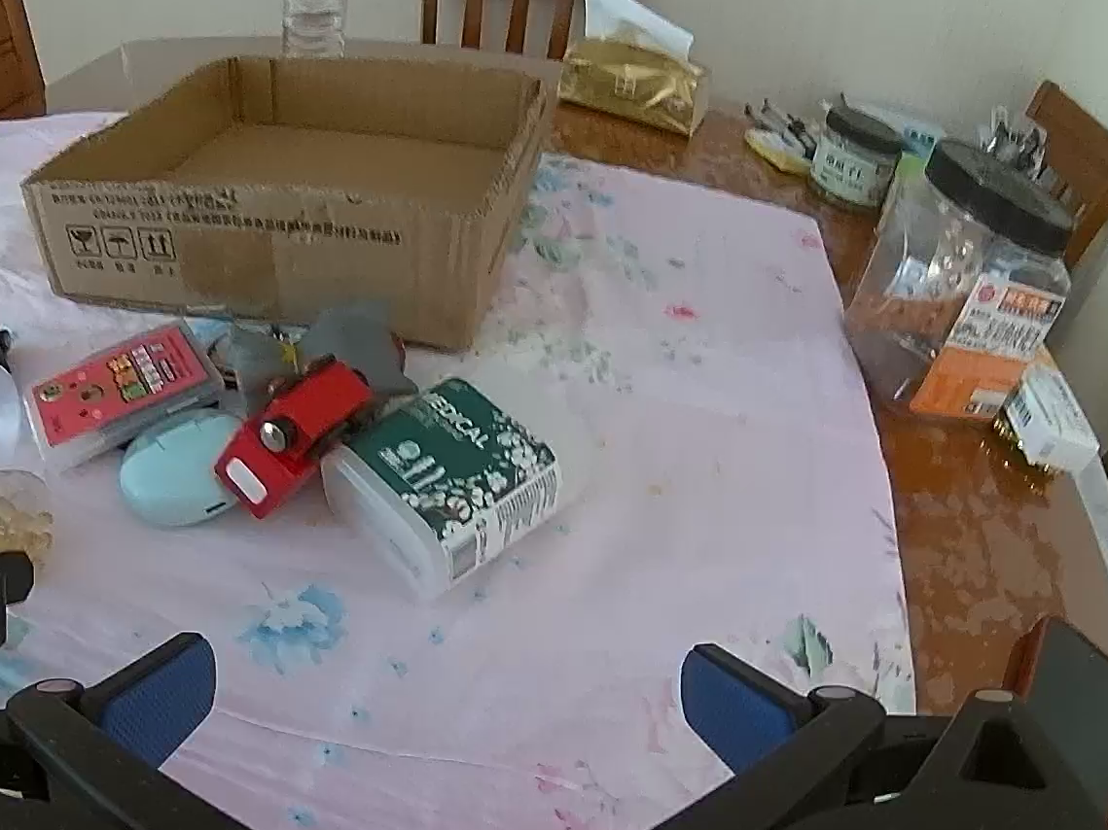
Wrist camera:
**Pushing the red toy car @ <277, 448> rightward: does that bring it nearer the image centre?**
Yes

**To get the cardboard box @ <267, 190> centred in the shot as soon as possible, should the camera turn right or left?**
Left

